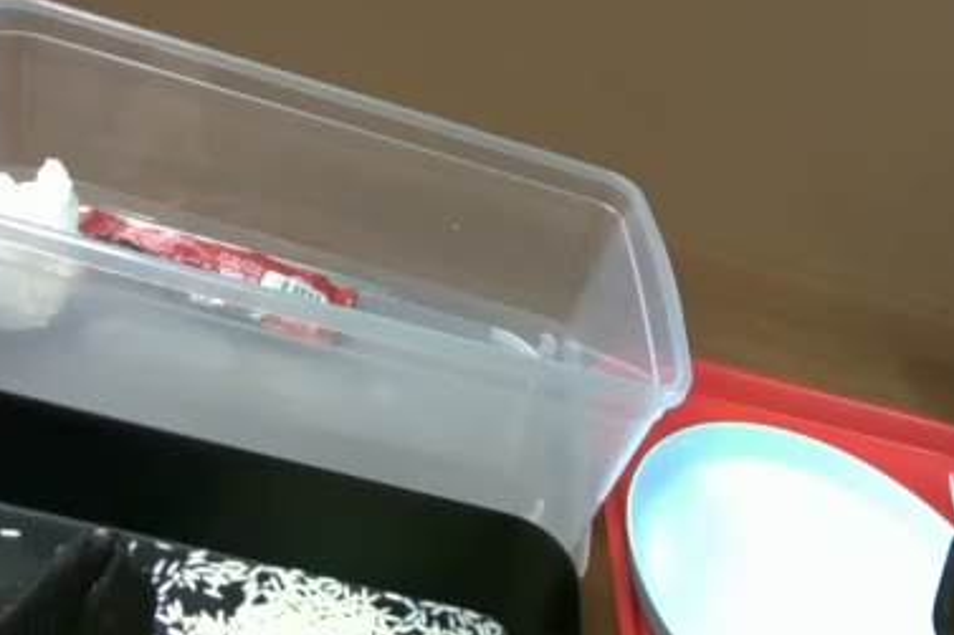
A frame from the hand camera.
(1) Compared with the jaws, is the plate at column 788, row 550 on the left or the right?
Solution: right
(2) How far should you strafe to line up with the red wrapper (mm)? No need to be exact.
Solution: left by 168
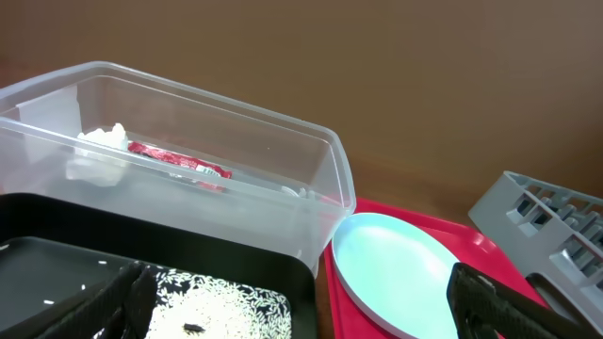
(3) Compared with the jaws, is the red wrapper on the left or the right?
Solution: left
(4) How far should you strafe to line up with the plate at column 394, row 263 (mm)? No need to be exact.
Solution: right by 114
